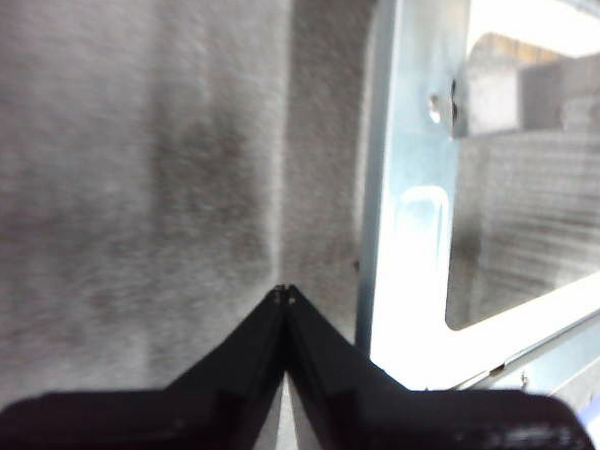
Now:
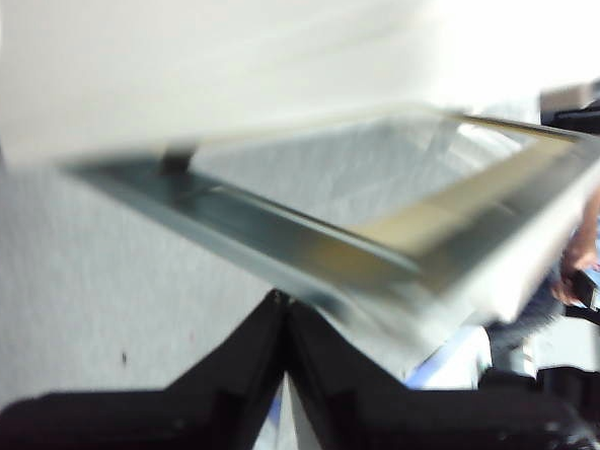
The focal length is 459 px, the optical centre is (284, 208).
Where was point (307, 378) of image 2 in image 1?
on the gripper
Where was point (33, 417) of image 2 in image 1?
on the gripper
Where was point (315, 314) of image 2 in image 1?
on the gripper
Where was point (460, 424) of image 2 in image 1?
on the gripper
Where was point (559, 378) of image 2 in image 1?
out of view
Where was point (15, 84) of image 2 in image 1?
out of view
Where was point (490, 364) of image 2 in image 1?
out of view
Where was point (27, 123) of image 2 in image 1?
out of view
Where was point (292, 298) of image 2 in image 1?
on the gripper
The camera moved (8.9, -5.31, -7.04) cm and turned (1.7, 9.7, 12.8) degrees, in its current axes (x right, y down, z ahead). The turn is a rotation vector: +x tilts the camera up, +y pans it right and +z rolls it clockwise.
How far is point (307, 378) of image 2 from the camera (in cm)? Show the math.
In image 1: it moves with the camera, so can't triangulate
Depth ≈ 8.8 cm
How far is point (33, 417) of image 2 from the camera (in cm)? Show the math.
In image 1: it moves with the camera, so can't triangulate
Depth ≈ 5.4 cm
